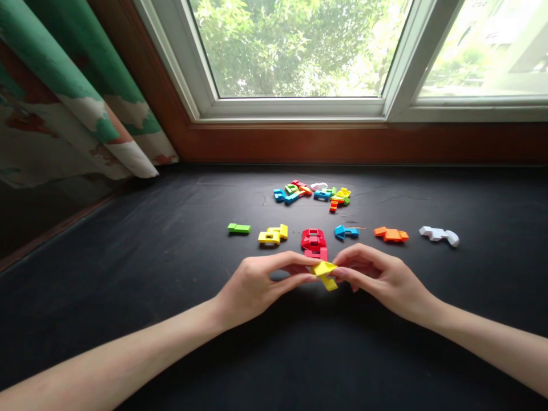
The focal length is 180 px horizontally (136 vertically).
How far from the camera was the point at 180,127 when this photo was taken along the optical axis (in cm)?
52.3

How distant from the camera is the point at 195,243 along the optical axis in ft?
1.071

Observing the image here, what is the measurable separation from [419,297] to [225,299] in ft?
0.649

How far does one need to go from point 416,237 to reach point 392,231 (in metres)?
0.054

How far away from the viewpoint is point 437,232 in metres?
0.281

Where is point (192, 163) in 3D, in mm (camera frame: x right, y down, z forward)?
(-256, -180, 605)

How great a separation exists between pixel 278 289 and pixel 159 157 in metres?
0.575

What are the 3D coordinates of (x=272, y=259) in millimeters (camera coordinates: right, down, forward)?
(-1, 77, 194)

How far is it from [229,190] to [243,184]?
0.041 meters

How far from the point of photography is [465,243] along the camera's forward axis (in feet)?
0.895

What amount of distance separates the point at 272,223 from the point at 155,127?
445mm

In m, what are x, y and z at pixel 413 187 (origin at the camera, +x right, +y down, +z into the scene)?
(0.366, -0.063, 0.429)

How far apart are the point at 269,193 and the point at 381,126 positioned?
384 millimetres

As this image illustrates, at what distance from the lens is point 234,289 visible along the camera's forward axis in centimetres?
18.6

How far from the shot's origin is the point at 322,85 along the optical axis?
352.8 centimetres

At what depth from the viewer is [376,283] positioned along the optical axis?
18.5 centimetres

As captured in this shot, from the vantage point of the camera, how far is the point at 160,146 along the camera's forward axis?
528 mm

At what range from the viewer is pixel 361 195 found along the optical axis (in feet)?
1.344
